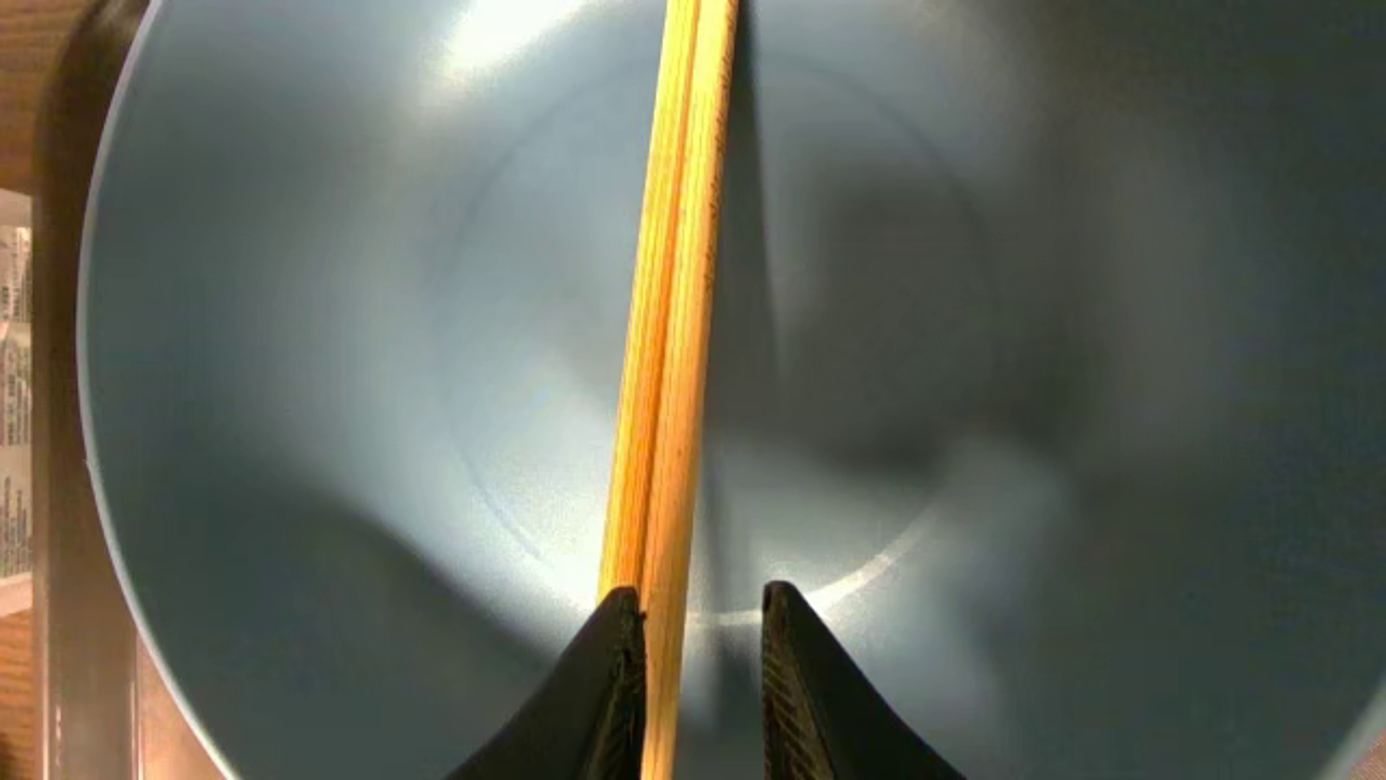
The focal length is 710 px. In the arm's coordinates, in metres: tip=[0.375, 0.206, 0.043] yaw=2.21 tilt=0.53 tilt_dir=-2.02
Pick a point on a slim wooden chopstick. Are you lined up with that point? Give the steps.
Slim wooden chopstick: at (646, 540)
Spot straight below the gripper: (749, 567)
Error right in the picture ≈ -0.008 m
Error up in the picture ≈ 0.012 m
Picture right, in the arm's axes = (cos(yaw), sin(yaw)) = (cos(2.21), sin(2.21)) = (-0.597, 0.803)
Picture up, in the arm's axes = (-sin(yaw), cos(yaw)) = (-0.803, -0.597)
Move = error right × picture right + error up × picture up = -0.008 × (-0.597, 0.803) + 0.012 × (-0.803, -0.597) = (-0.005, -0.014) m
New position = tip + move = (0.375, 0.206) + (-0.005, -0.014) = (0.370, 0.192) m
Length of the move = √((-0.005)² + (-0.014)²) = 0.015 m
Lined up (within 0.02 m)? 0.015 < 0.02, so yes
